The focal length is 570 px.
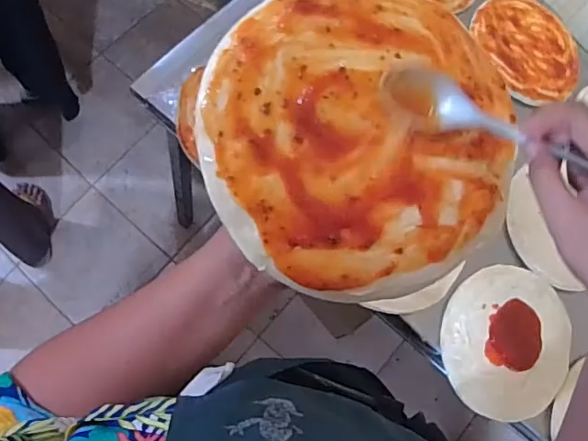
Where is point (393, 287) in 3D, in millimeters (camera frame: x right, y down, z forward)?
(61, 41, 343)

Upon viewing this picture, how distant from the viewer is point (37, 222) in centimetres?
122.9

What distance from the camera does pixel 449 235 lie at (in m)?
0.343

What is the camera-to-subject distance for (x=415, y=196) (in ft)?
1.107

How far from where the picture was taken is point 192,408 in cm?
28.6

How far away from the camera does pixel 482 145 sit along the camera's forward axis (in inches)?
13.73

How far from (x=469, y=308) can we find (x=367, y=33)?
46.8cm

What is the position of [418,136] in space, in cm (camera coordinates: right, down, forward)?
(7.6, -5.1, 33.8)

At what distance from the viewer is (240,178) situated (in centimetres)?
31.0

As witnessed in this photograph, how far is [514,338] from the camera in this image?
690 mm

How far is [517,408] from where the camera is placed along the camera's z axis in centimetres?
66.7

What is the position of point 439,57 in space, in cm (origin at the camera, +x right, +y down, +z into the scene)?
(9.3, -10.4, 34.2)

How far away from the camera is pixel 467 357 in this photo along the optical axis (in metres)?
0.666
